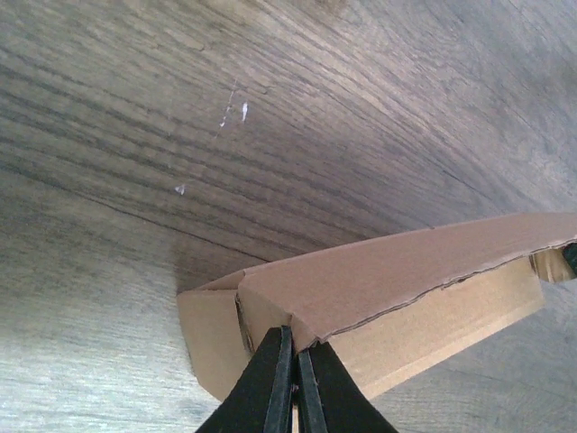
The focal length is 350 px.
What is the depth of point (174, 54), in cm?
19.8
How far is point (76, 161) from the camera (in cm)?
17.1
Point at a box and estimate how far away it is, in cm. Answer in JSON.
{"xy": [399, 302], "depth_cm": 9.4}
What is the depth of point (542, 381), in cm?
37.5
